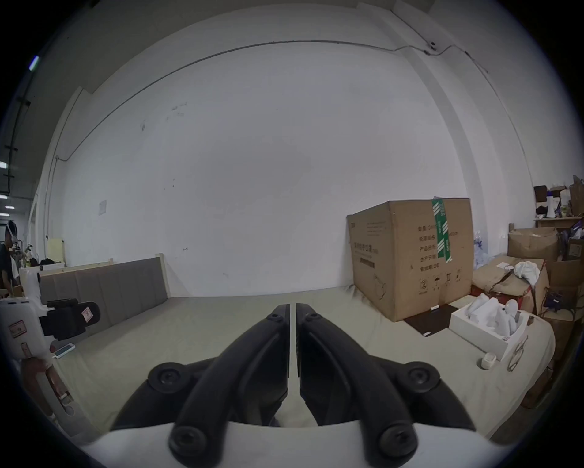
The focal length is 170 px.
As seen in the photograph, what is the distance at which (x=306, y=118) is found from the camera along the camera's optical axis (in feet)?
3.954

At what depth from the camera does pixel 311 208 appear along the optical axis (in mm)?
1203

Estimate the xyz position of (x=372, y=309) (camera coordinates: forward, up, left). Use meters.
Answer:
(0.739, -0.366, -0.394)

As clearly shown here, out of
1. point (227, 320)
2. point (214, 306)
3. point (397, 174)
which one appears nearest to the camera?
point (227, 320)

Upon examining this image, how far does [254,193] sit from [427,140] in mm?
1675

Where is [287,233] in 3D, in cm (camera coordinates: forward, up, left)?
(120.6, 0.1, 3.4)

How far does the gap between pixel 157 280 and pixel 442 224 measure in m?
1.848

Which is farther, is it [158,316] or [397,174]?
[397,174]

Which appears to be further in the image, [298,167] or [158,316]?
[298,167]

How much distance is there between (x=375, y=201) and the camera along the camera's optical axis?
1.183 metres

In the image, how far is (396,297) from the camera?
1.915 feet

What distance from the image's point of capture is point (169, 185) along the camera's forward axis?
4.022ft

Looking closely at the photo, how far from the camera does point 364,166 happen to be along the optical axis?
1188mm

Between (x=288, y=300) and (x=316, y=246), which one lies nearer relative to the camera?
(x=288, y=300)

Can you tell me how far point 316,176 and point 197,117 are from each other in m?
1.259

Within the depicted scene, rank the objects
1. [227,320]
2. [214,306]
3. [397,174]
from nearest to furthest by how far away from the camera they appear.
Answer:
[227,320] → [214,306] → [397,174]

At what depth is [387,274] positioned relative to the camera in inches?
25.70

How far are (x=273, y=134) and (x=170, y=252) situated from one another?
49.94 inches

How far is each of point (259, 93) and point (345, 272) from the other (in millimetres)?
1685

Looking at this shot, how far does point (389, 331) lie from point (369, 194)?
960 mm

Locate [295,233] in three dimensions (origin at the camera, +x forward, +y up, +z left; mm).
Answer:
(1205, 1, -21)

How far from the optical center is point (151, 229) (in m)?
1.228

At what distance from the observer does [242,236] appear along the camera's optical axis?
1211 millimetres
